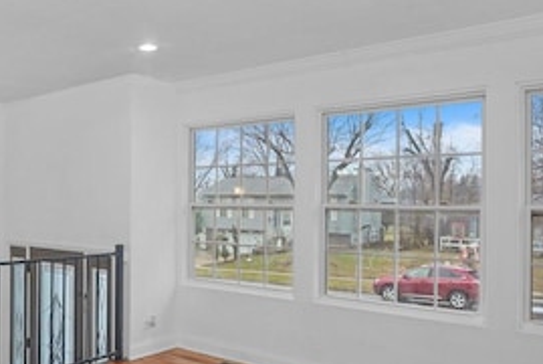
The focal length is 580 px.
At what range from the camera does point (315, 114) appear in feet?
15.5

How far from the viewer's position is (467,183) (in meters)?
4.21

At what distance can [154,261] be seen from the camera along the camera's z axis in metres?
5.14

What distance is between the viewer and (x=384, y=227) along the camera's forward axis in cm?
449

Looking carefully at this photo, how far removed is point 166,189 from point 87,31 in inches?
78.3

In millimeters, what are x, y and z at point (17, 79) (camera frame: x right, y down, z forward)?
(-2315, -931, 4928)

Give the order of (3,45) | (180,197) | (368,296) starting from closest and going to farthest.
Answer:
(3,45) → (368,296) → (180,197)

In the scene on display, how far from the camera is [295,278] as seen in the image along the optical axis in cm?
474

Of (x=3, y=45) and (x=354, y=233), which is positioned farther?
(x=354, y=233)

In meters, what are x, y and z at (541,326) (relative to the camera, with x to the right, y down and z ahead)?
(1.59, 0.88, 3.88)

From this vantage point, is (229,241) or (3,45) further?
(229,241)

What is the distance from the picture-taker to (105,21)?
345 cm

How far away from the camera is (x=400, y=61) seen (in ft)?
14.2

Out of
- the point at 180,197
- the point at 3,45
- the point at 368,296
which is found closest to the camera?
the point at 3,45

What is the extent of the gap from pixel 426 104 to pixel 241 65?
1.46 metres

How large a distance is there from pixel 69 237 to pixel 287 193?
2167mm

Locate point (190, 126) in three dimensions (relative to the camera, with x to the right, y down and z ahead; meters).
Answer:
(-0.79, -0.52, 5.40)

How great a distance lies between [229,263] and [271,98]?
151cm

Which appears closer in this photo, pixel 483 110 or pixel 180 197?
pixel 483 110

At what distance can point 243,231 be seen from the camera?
5.15 meters

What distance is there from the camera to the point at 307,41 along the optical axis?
13.7 feet

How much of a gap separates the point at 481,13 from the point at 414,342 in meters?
2.16

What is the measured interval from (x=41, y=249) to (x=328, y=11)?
150 inches
